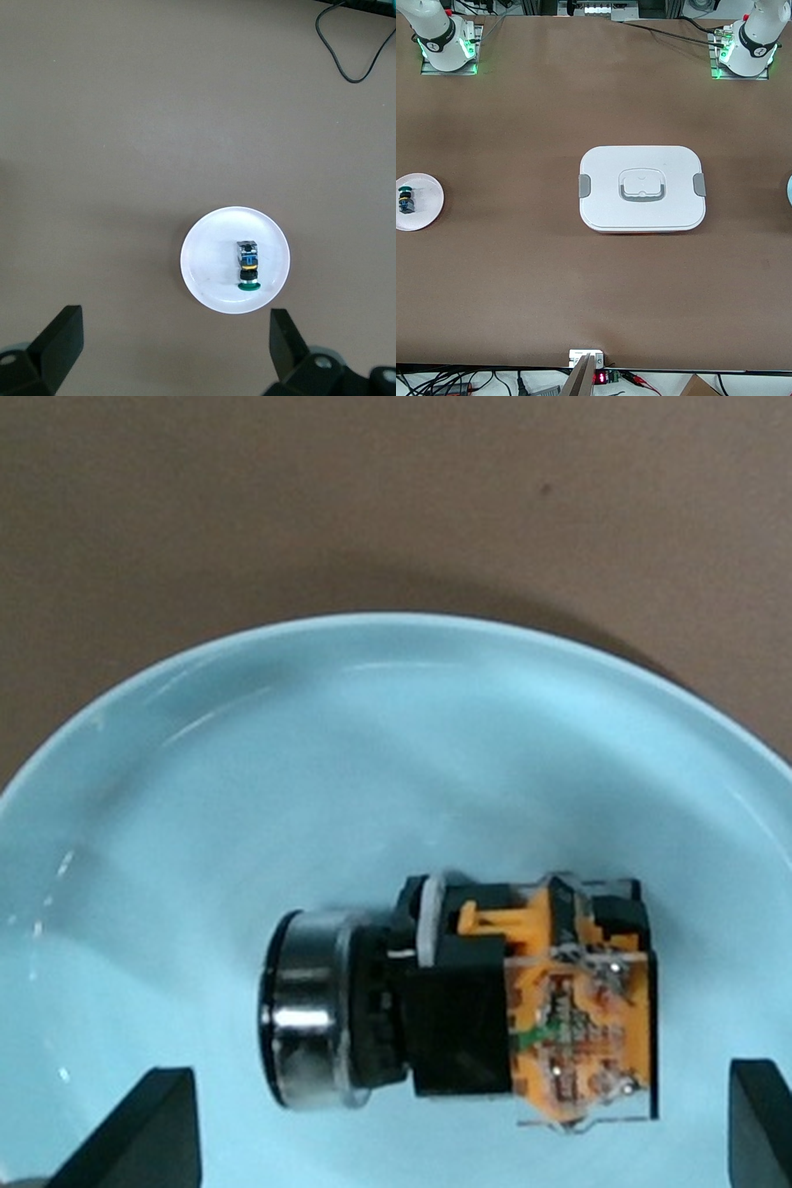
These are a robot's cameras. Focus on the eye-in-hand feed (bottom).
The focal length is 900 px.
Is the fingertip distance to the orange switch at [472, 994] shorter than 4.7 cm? yes
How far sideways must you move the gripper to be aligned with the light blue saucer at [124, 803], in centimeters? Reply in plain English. Roughly 6.7 cm left for the light blue saucer at [124, 803].
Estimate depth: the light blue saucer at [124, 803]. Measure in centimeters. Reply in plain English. I'd say 17.2 cm.
